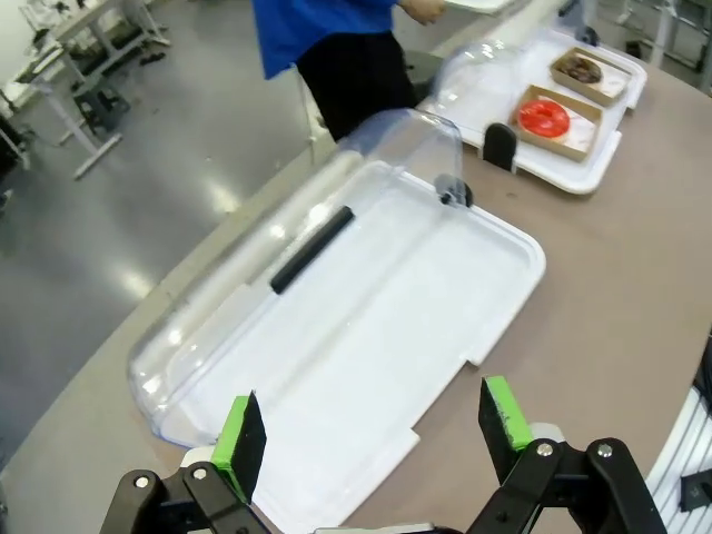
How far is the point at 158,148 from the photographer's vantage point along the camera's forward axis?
2.422 metres

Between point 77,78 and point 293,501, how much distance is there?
4.684 meters

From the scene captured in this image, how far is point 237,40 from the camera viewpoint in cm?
302.1

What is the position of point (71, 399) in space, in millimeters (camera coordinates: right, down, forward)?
(-1395, 630, 1566)

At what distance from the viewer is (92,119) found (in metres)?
2.785

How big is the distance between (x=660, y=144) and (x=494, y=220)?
39.7cm

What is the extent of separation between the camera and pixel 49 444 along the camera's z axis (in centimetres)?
146.2

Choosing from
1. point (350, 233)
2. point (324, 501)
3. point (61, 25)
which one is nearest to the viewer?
point (324, 501)

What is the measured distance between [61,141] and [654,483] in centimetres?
436.5

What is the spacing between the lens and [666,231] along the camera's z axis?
0.467 m

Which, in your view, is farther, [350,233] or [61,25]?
[61,25]

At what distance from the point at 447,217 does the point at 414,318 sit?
0.156m

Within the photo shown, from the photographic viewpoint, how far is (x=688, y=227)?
0.461m

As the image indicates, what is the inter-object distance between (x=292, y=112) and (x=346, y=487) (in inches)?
88.61

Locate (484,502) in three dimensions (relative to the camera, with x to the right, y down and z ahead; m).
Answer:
(0.139, 0.246, 0.367)

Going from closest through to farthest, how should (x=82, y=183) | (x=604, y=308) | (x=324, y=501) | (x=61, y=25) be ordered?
(x=324, y=501) → (x=604, y=308) → (x=82, y=183) → (x=61, y=25)

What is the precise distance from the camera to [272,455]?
1.410 feet

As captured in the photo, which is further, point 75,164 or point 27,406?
point 75,164

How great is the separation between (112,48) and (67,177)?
1.855 metres

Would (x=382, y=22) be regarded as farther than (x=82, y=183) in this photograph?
No

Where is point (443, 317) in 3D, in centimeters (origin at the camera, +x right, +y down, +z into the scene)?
(10.6, 5.5, 47.5)

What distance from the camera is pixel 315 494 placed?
15.68 inches

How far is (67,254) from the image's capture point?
2105mm
